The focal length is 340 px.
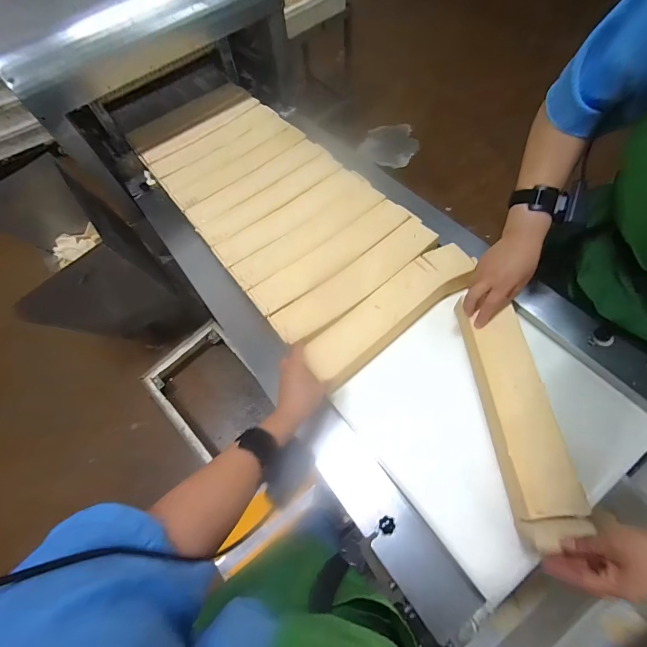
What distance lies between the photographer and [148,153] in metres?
0.98

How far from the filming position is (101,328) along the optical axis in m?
1.56

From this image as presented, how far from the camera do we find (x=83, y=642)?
178mm

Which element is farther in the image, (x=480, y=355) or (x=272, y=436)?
(x=480, y=355)

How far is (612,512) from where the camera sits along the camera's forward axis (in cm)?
94.9

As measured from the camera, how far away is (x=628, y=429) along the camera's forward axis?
523 mm

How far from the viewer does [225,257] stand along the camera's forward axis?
73.7cm

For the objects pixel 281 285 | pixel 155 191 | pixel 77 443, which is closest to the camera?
pixel 281 285

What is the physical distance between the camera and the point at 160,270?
1.50m

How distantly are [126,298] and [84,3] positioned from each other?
3.287 ft

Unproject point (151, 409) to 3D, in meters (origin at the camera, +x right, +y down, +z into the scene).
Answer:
(-0.878, 0.436, 1.732)

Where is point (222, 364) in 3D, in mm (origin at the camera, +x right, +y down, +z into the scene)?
(-512, 208, 1719)

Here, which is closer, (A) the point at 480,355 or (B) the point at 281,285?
(A) the point at 480,355

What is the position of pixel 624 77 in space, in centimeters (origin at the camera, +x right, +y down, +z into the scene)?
(38.5, -31.4, 43.4)

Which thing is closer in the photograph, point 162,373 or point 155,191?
point 155,191

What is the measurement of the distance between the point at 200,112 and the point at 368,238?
2.658 ft

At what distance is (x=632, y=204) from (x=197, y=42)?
105.1cm

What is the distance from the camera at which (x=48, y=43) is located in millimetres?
745

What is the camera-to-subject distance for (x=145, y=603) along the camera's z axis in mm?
220

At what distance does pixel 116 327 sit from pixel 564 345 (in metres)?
1.71

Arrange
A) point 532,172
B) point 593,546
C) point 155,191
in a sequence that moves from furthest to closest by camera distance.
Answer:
point 155,191 > point 532,172 > point 593,546

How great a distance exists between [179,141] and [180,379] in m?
1.08

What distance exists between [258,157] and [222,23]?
351mm
